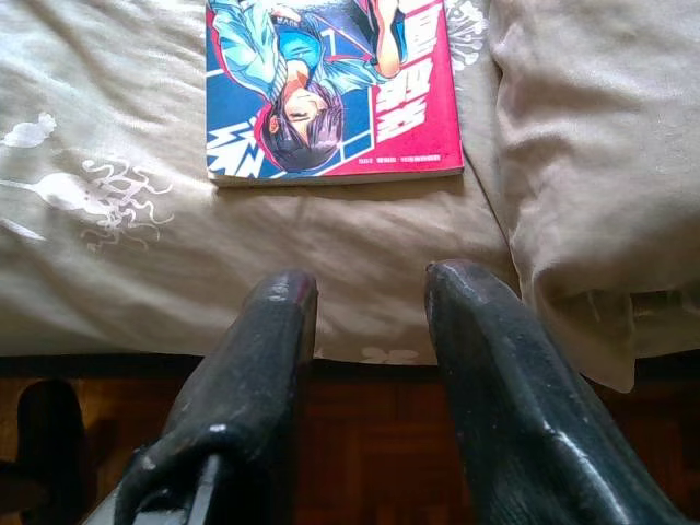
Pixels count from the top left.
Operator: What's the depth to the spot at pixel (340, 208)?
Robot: 26.4 centimeters.
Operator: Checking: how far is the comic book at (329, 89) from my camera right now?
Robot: 26.4 centimeters.
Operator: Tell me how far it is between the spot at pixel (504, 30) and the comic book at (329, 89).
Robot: 10.4 centimeters.
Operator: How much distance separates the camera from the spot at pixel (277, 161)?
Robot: 25.7 centimeters.
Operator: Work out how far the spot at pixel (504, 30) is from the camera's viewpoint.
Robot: 24.0 centimeters.
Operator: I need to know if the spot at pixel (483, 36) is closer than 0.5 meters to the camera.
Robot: Yes.
